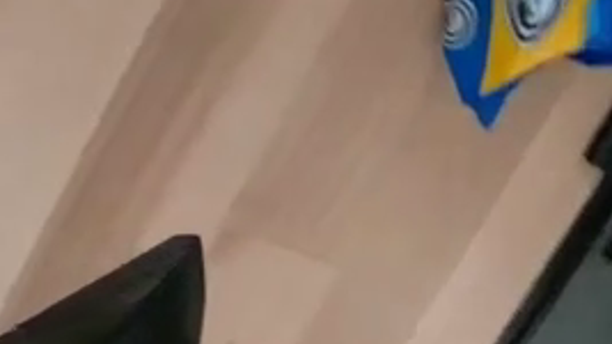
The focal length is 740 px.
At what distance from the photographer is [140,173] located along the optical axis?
20.1 centimetres

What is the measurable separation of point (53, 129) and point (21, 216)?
0.081ft

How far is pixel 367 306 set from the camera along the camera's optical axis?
10.16 inches

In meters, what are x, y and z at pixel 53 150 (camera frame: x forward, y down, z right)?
(0.188, -0.006, -0.062)

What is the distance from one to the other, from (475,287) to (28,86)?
0.575ft

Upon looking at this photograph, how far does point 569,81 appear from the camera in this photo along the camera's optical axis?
0.25 m

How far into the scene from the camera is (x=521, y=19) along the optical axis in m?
0.19

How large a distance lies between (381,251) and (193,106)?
87mm

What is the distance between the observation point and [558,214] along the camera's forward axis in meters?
0.28

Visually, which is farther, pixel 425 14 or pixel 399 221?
pixel 399 221

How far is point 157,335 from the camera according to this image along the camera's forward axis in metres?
0.09

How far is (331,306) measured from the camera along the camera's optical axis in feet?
0.82

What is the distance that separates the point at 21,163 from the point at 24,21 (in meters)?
0.04

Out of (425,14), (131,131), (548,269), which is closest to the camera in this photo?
(131,131)

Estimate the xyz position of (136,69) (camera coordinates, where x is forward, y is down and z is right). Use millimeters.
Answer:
(188, -26, -42)

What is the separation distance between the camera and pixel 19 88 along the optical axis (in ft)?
0.59

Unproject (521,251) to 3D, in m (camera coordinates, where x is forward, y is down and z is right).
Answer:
(0.281, 0.030, 0.083)

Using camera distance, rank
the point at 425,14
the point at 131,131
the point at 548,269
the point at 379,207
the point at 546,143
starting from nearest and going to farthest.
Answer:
the point at 131,131 < the point at 425,14 < the point at 379,207 < the point at 546,143 < the point at 548,269

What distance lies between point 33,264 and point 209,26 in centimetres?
7.8

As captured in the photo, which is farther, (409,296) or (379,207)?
(409,296)

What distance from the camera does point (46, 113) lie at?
184mm

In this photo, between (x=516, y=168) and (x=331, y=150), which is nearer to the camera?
(x=331, y=150)

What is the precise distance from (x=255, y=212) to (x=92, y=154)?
0.168 feet
